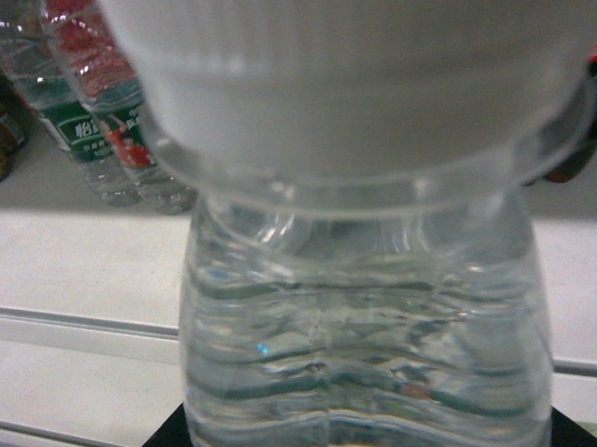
Depth reading at pixel (81, 111), in meters? Round it. Just the number. 0.31
In this picture, how far from the camera is pixel (118, 139), in meters? Round it. Just the number. 0.30
What's the depth to pixel (77, 251), in meters? Round it. Just the number. 0.36
How far into the scene is pixel (14, 171), counting from the camera, in meters? Round it. Just the number. 0.48
what is distance of pixel (118, 120) to the camera
(in meters) Round it. Just the number. 0.29
